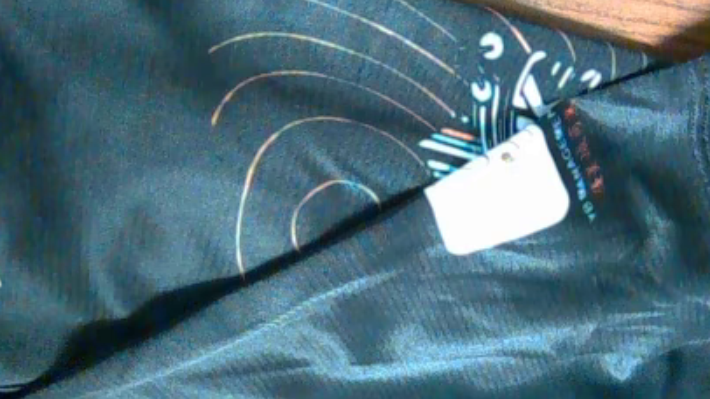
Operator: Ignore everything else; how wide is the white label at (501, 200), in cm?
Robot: I'd put it at 2.4 cm.
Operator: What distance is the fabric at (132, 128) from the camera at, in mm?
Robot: About 139 mm from the camera.
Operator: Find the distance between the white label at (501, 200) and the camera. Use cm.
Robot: About 15.6 cm.
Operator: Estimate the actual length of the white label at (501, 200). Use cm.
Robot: It measures roughly 3.6 cm.
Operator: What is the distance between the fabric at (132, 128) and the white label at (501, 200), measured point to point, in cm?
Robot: ~9.7 cm
